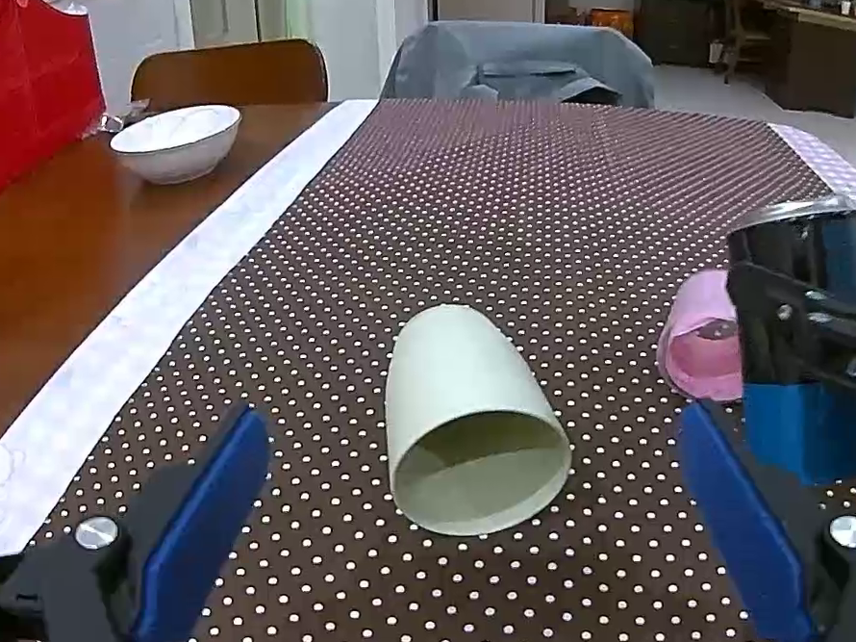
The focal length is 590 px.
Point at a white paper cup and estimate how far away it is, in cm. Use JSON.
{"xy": [477, 440], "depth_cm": 28.8}
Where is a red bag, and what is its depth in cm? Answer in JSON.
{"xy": [18, 92], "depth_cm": 66.8}
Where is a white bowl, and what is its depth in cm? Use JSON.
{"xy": [184, 144], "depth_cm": 59.6}
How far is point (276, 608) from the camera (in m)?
0.213
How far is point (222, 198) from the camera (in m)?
0.585
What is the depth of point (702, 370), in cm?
33.7
